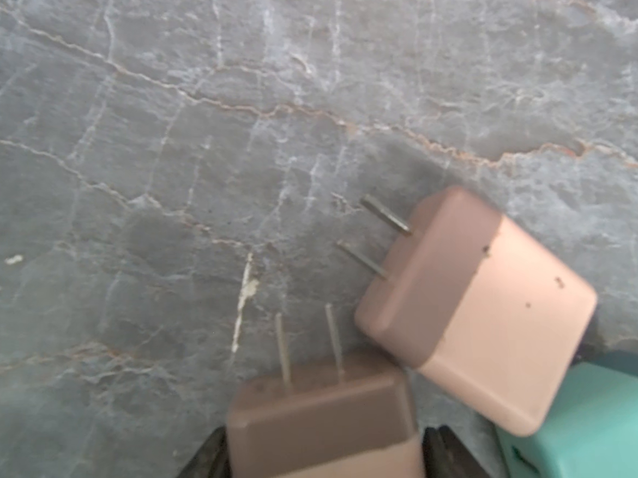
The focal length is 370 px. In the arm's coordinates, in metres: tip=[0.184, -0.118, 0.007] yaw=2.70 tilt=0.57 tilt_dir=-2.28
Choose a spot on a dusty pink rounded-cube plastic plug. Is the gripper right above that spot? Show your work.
Dusty pink rounded-cube plastic plug: at (319, 476)
Going straight down, the gripper lands at: (329, 442)
Error right in the image ≈ -0.005 m
Error up in the image ≈ 0.002 m
Image right, in the arm's axes = (cos(yaw), sin(yaw)) = (cos(2.70), sin(2.70)) = (-0.904, 0.427)
Image up, in the arm's axes = (-sin(yaw), cos(yaw)) = (-0.427, -0.904)
Move = error right · image right + error up · image up = -0.005 · (-0.904, 0.427) + 0.002 · (-0.427, -0.904) = (0.004, -0.004) m
New position = tip + move = (0.184, -0.118) + (0.004, -0.004) = (0.188, -0.122) m
Distance to move = √(0.004² + (-0.004)²) = 0.006 m
Lined up (within 0.02 m)? 0.006 < 0.02, so yes
